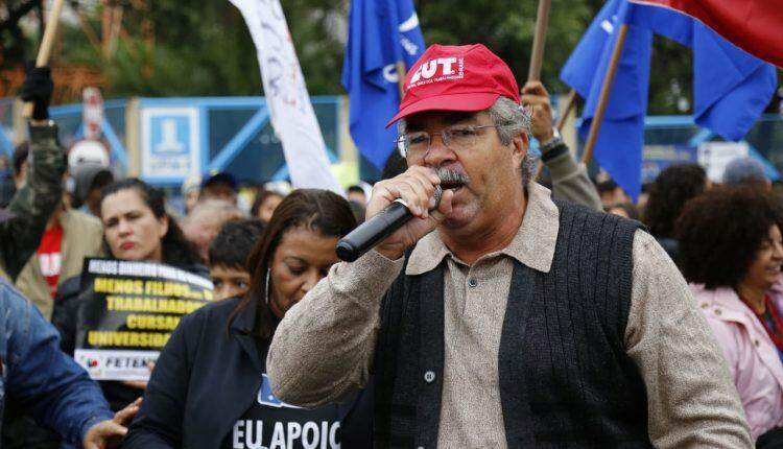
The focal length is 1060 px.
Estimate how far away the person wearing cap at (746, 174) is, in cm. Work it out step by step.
Endpoints: (722, 177), (770, 181)
Physical size ≈ 34.9 cm
Size in pixels = √((770 - 722)² + (181 - 177)²) = 48 px
Depth = focal length × physical size / size in pixels = 1060 × 34.9 / 48 = 770.7 cm
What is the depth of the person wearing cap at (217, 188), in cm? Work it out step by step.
Endpoints: (199, 190), (238, 190)
Physical size ≈ 32.6 cm
Size in pixels = 238 - 199 = 39 px
Depth = focal length × physical size / size in pixels = 1060 × 32.6 / 39 = 886.1 cm
